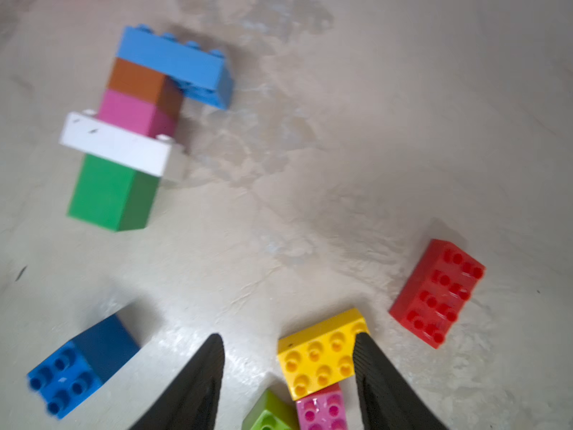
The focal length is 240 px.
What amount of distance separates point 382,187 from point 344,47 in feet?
0.34

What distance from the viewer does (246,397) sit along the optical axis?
0.18 metres

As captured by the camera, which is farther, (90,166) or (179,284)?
(179,284)

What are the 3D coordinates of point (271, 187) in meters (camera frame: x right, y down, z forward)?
(-0.011, -0.020, 0.184)

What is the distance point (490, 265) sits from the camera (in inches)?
7.36

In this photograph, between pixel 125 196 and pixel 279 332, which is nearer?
pixel 125 196

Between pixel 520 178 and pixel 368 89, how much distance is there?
13.6cm

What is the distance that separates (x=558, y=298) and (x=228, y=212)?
0.27 metres

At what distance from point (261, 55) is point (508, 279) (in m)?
0.25

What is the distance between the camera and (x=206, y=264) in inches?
7.21

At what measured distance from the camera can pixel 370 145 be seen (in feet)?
0.61

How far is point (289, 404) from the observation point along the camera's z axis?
0.18 meters

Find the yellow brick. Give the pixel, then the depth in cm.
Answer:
[315,357], 16.3 cm

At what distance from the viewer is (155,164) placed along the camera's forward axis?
151mm

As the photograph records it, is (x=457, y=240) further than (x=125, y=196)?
Yes

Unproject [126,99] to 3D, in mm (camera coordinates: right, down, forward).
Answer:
(-99, -67, 150)

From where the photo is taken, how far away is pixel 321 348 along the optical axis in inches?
6.47

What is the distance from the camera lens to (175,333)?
0.18m
